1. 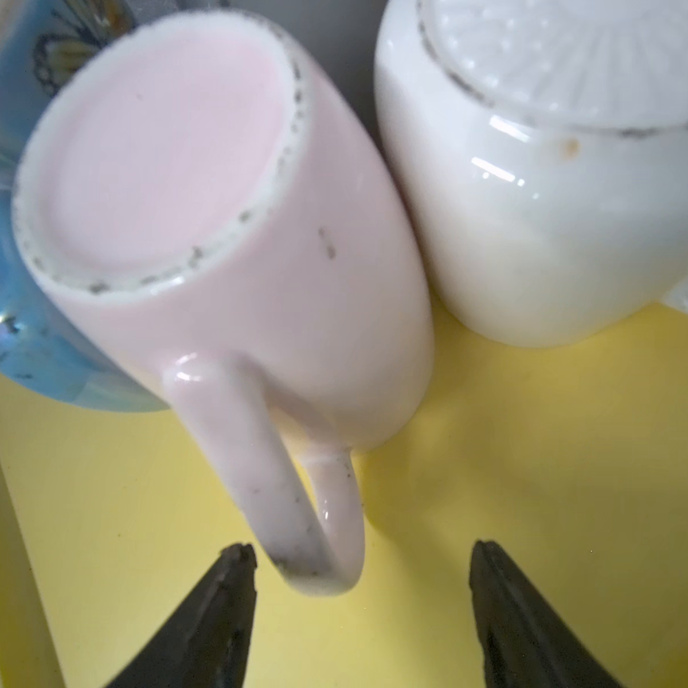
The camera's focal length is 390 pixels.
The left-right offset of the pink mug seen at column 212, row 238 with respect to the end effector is 2 cm to the left.
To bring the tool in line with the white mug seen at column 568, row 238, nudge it right.
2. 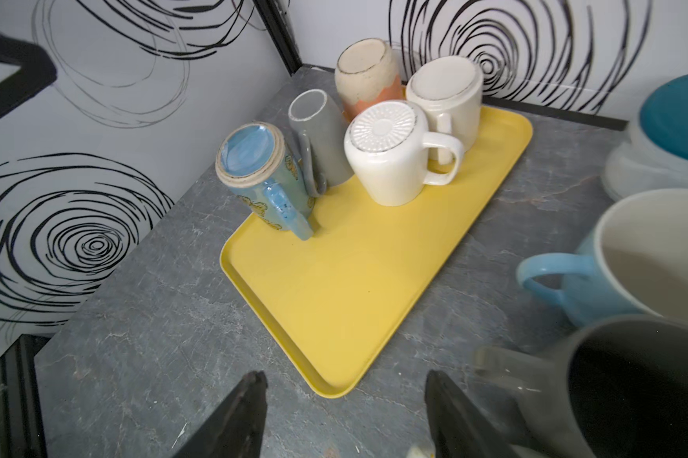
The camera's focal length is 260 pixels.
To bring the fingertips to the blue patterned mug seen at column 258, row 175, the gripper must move 9 cm to the left, 1 cm up and 21 cm forward.
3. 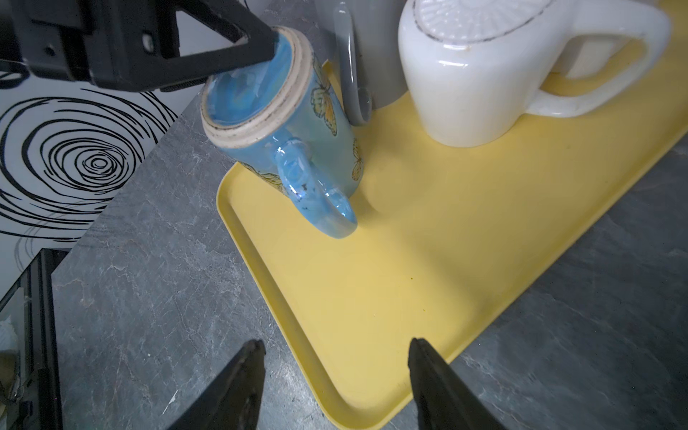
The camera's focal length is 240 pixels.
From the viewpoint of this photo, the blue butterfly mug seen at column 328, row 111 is 16 cm away.
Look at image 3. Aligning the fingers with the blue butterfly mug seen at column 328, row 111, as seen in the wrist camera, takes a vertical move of 7 cm up.
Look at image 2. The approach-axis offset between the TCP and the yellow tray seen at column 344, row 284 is 19 cm.
